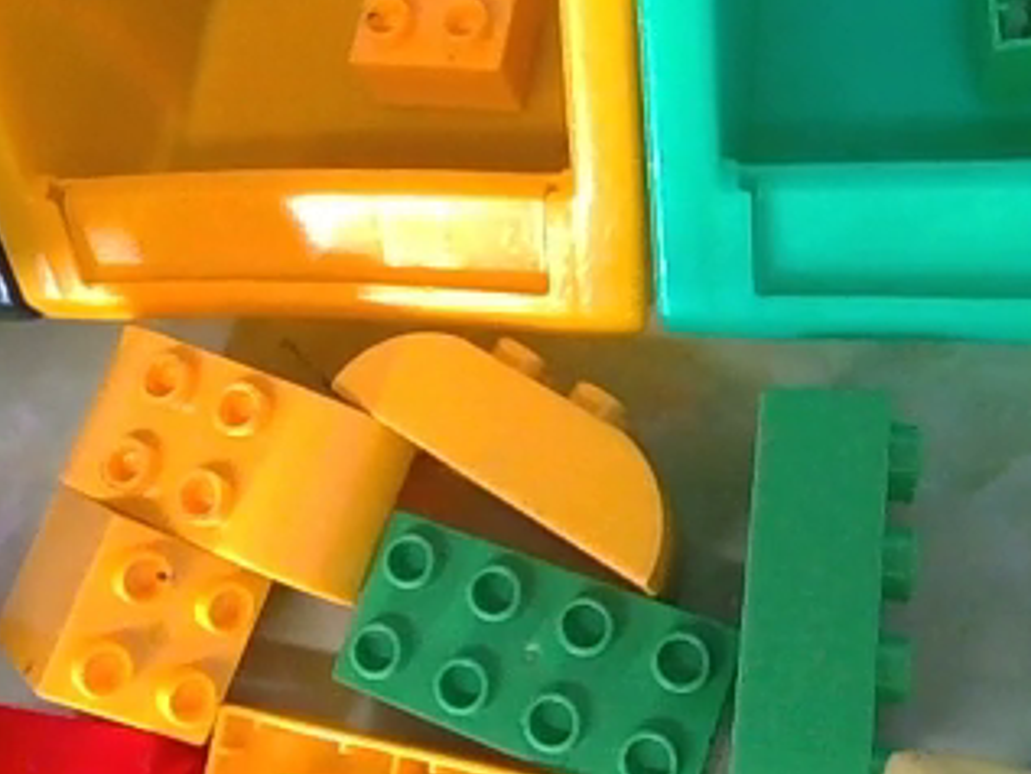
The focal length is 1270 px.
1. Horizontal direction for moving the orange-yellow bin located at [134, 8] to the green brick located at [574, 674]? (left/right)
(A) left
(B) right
B
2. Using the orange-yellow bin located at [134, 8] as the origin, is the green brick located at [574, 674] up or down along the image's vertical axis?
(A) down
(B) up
A
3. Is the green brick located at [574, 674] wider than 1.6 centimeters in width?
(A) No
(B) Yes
B
